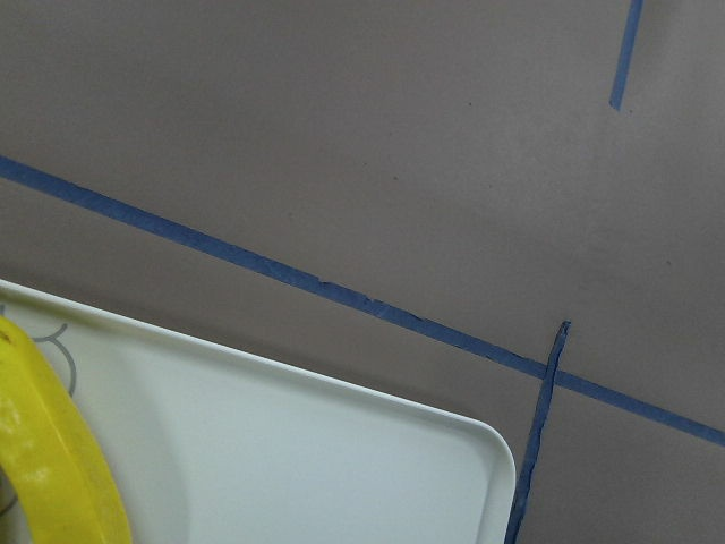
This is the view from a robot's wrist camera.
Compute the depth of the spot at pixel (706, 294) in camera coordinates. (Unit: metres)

0.400

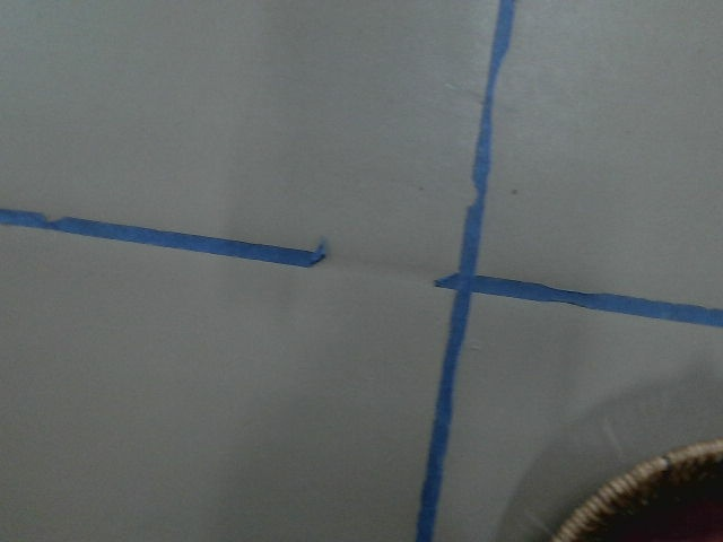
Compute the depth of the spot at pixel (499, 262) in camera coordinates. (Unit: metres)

0.305

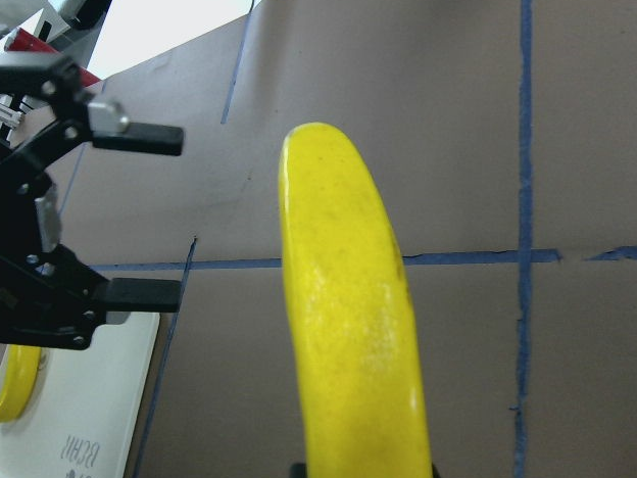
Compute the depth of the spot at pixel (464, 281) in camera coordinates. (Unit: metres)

0.381

